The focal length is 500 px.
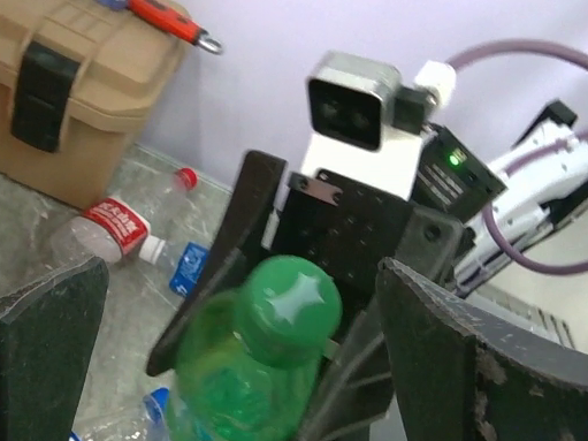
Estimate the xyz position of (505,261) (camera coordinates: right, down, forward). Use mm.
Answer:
(331, 65, 804)

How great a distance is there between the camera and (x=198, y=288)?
8.95 inches

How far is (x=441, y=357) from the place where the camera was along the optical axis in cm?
9.8

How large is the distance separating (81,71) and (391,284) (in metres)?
0.413

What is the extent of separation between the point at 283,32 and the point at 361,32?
4.04 inches

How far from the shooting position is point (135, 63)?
478mm

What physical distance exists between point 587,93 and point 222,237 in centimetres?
64.6

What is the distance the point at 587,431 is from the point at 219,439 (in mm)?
139

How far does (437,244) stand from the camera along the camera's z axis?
0.224 metres

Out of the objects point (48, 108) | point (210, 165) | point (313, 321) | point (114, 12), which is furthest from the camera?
point (210, 165)

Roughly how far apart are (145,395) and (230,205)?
12.18 inches

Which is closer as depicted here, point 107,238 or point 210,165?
point 107,238

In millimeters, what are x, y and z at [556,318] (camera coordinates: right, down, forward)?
(521, 194, 1027)

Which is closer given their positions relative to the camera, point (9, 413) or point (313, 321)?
point (9, 413)

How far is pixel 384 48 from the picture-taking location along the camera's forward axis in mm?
659

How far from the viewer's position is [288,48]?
26.29 inches

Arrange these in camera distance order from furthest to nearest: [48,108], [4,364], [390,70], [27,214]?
[27,214] > [48,108] > [390,70] > [4,364]

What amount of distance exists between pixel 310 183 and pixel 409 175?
0.165 ft

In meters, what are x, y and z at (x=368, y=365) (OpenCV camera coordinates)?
(0.031, 0.060, 0.209)

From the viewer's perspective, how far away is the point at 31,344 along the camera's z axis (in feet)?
0.319

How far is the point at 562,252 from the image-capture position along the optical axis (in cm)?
93.7

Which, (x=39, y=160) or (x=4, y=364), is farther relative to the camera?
(x=39, y=160)

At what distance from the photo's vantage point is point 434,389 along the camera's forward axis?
0.334 feet
